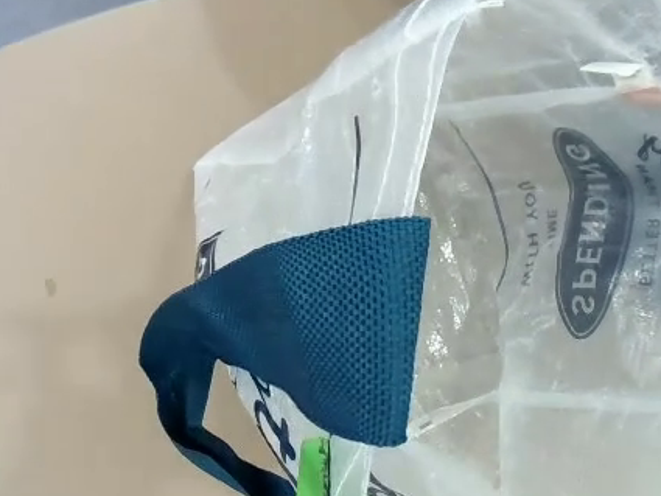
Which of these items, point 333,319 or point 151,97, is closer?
point 333,319

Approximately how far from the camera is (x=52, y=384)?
0.341 metres

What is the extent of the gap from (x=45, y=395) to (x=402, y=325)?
0.323 meters

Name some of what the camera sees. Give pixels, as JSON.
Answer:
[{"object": "blue strap", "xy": [299, 331]}]

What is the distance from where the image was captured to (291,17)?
1.418 feet

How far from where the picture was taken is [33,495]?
1.054 feet

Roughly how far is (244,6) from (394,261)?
38.5 cm

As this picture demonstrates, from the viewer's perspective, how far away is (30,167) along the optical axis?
0.363m

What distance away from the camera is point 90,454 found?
33.8 centimetres

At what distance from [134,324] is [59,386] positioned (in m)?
0.068

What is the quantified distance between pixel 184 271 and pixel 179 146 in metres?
0.091

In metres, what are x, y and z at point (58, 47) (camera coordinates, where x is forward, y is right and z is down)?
(0.381, -0.207, -0.159)

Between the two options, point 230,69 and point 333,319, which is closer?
point 333,319

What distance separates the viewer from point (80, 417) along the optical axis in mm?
342

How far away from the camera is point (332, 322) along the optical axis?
0.110 meters

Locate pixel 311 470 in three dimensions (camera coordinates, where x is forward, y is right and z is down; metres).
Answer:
(0.120, -0.005, 0.050)

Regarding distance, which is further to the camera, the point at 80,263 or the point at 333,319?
the point at 80,263

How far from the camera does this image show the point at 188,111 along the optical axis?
399mm
